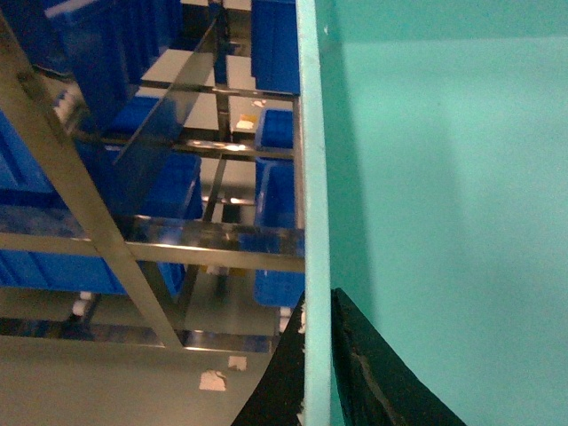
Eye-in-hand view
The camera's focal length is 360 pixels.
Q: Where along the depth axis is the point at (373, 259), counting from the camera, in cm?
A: It's about 16cm away.
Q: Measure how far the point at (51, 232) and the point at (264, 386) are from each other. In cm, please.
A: Straight line: 39cm.
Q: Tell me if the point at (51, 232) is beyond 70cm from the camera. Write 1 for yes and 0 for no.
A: 0
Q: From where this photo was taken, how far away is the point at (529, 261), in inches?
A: 6in or so.
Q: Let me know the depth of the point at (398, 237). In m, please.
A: Estimated at 0.16m.
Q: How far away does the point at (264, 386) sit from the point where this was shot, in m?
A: It's roughly 0.07m from the lens.
